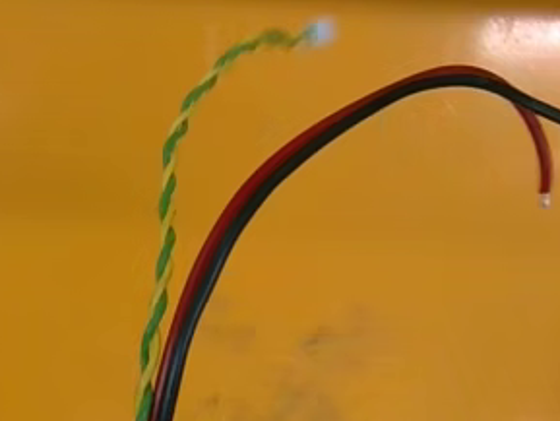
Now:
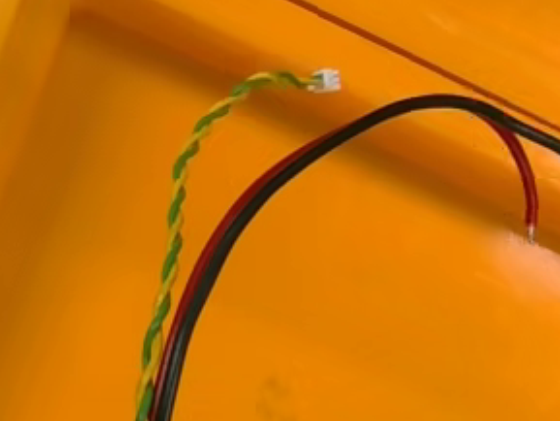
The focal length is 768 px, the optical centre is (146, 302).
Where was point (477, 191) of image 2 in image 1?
out of view
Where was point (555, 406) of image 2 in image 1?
out of view
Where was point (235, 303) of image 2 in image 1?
[121, 215]
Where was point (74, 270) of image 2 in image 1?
out of view
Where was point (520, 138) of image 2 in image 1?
moved
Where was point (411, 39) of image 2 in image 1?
out of view
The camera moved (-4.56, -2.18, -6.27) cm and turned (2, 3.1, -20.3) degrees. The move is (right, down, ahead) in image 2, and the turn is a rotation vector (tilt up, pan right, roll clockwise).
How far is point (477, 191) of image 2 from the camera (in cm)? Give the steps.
In image 1: out of view, so can't triangulate
Depth ≈ 27.4 cm
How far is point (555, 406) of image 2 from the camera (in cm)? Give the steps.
In image 1: out of view, so can't triangulate
Depth ≈ 30.0 cm
